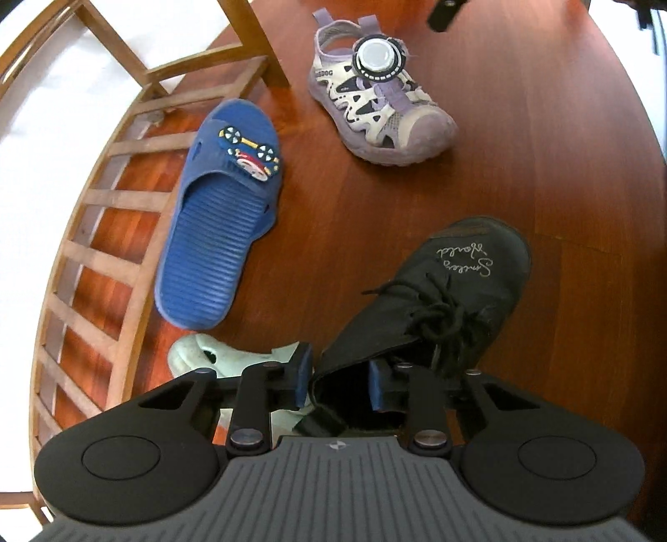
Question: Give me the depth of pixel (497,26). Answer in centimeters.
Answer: Approx. 29.1 cm

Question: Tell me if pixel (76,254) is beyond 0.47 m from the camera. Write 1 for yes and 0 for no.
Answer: 0

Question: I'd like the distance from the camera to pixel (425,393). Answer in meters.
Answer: Approx. 0.080 m

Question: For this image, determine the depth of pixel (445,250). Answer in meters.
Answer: Approx. 0.158 m

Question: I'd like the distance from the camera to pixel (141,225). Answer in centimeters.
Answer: Approx. 31.1 cm

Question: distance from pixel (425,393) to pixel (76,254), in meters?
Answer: Approx. 0.381 m

